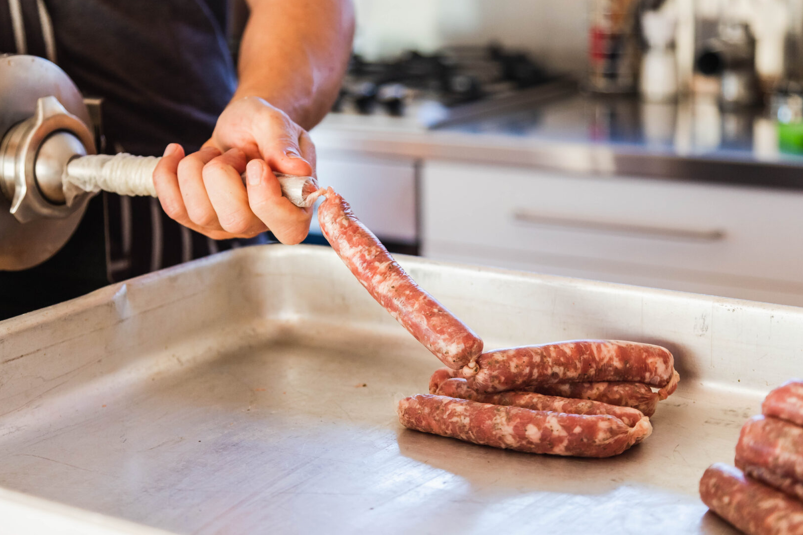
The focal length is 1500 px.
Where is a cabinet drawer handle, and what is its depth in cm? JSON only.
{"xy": [616, 226], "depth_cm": 232.3}
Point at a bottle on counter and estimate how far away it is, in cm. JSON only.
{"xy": [659, 58], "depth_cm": 280.1}
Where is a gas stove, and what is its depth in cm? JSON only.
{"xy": [438, 78], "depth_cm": 289.7}
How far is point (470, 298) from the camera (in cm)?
160.4
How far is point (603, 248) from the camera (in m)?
2.352
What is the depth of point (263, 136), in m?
1.510
